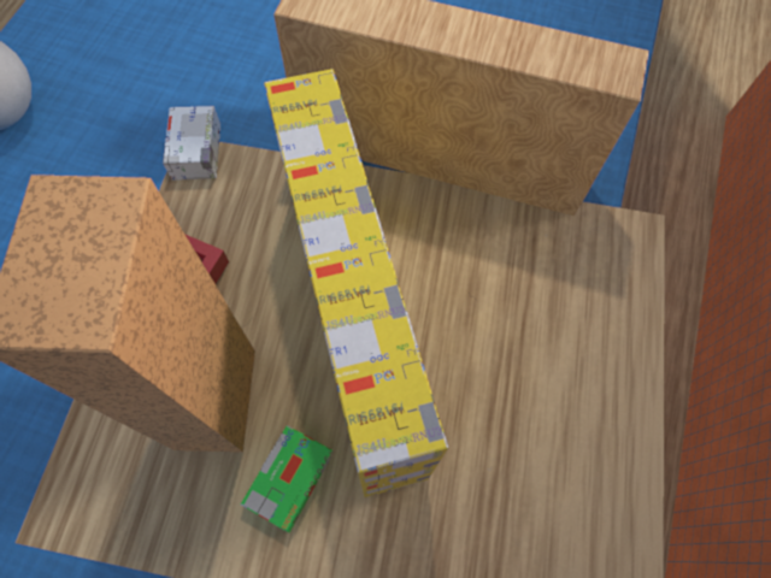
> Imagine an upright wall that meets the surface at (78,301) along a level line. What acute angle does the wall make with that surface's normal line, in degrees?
about 0 degrees
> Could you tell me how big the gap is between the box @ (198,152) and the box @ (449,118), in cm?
about 6.2 cm
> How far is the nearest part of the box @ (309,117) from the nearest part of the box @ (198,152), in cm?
about 6.0 cm
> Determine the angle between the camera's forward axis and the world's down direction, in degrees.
about 24 degrees
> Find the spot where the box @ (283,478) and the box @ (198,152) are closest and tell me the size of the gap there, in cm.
about 20.0 cm
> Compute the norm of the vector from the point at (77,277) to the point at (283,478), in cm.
about 20.1 cm
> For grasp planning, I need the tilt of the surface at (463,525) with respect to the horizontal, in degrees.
about 0 degrees
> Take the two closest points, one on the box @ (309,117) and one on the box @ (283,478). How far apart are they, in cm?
about 1.2 cm
